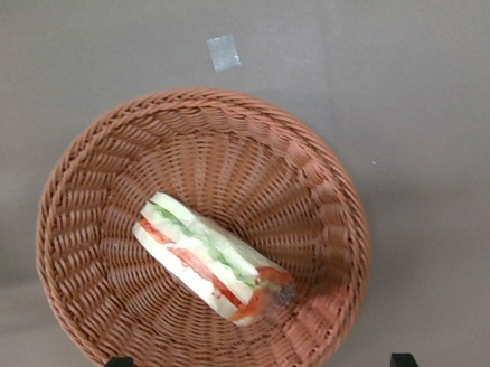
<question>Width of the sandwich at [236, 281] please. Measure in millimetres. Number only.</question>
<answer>53</answer>
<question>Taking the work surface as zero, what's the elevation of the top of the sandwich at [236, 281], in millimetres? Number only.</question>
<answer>129</answer>
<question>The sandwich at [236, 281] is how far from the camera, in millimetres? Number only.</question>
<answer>324</answer>
